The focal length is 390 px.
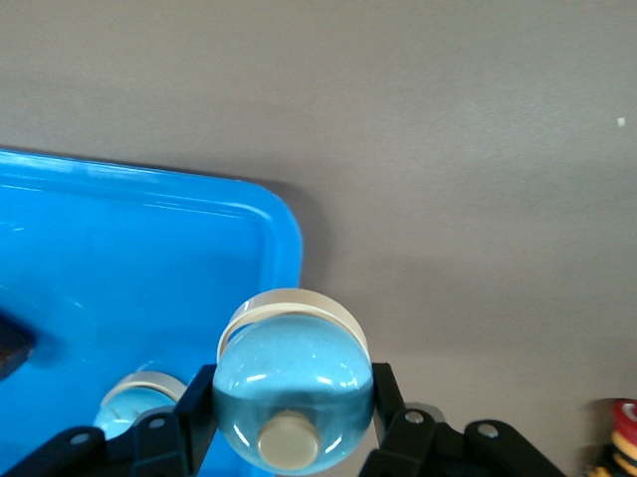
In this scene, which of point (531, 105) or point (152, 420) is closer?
point (152, 420)

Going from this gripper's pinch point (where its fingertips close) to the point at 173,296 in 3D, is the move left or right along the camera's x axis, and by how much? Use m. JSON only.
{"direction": "left", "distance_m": 0.086}

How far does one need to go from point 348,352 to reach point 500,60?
7.59 inches

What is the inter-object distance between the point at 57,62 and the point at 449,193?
0.25 metres

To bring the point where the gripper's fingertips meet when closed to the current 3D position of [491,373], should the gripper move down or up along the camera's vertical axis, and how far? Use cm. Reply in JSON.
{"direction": "down", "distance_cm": 3.1}

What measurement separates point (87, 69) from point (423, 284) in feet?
0.81

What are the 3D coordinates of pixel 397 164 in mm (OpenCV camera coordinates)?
(47, -46, 234)

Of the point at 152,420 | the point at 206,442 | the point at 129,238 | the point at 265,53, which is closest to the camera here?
the point at 152,420

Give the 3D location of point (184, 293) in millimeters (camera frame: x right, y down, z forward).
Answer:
(-89, 35, 251)

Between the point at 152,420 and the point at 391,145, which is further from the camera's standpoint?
the point at 391,145

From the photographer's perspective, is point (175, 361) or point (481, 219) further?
point (175, 361)

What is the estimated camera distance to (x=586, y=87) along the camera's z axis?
22.1 cm

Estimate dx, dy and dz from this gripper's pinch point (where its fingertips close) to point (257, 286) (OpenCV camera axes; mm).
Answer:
(-30, -30, 84)

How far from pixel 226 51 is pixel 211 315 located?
164 mm

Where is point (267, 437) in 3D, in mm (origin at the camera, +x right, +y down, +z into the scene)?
(-16, 58, 113)

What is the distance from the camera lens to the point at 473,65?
0.725ft

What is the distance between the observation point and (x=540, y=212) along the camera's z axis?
0.24m

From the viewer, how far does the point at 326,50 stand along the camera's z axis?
0.727 feet

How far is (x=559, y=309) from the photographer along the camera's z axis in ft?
0.82

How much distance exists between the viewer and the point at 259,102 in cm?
22.9

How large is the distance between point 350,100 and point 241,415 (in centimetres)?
17.9

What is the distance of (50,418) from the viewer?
0.28m

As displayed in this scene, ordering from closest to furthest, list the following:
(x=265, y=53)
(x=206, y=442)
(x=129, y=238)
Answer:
1. (x=206, y=442)
2. (x=265, y=53)
3. (x=129, y=238)

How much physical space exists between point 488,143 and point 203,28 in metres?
0.18

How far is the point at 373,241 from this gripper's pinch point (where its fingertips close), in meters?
0.11

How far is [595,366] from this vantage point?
0.839ft

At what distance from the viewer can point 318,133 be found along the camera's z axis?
0.759ft
